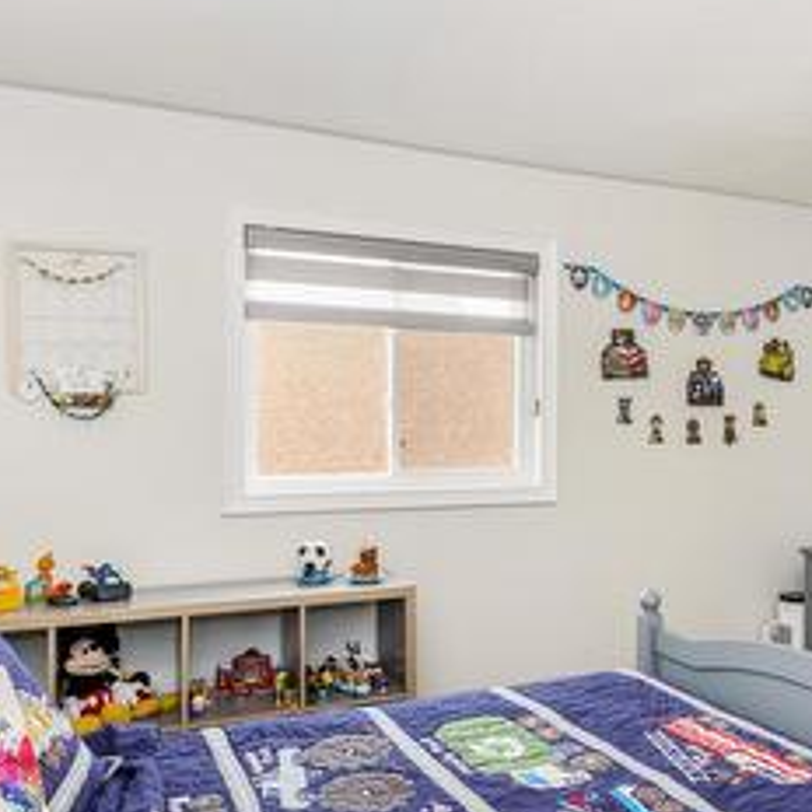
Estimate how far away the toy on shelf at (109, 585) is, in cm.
282.0
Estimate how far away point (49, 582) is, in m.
2.801
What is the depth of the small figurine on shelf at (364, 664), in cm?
317.2
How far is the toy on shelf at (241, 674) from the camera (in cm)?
306.8
